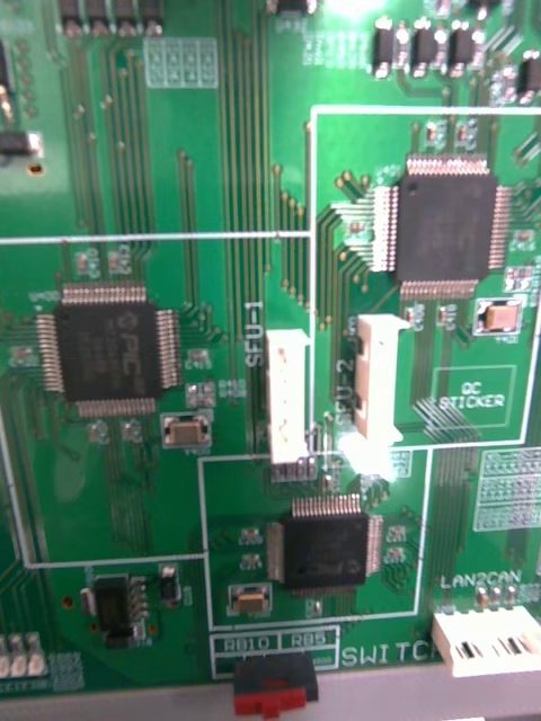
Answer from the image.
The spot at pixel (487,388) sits 0.049 m from the camera.
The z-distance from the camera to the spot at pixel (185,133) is 0.040 m.
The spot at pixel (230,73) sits 0.039 m from the camera.
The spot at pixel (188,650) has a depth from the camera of 0.056 m.
